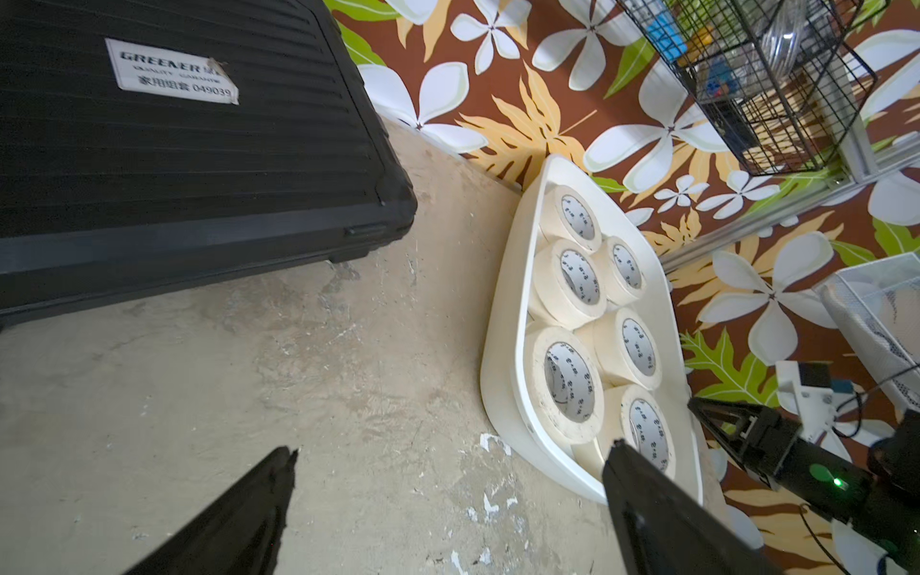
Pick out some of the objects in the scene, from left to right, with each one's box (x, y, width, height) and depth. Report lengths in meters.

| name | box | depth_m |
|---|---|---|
| black plastic tool case | [0, 0, 417, 325] | 0.181 |
| white plastic bin | [481, 154, 222, 351] | 0.319 |
| white tape roll | [524, 322, 80, 125] | 0.391 |
| white tape roll | [529, 239, 78, 91] | 0.426 |
| white tape roll | [540, 185, 62, 68] | 0.543 |
| white tape roll | [572, 384, 104, 97] | 0.412 |
| white tape roll | [575, 307, 87, 84] | 0.449 |
| white tape roll | [591, 236, 54, 70] | 0.515 |
| clear plastic container | [760, 0, 48, 83] | 0.295 |

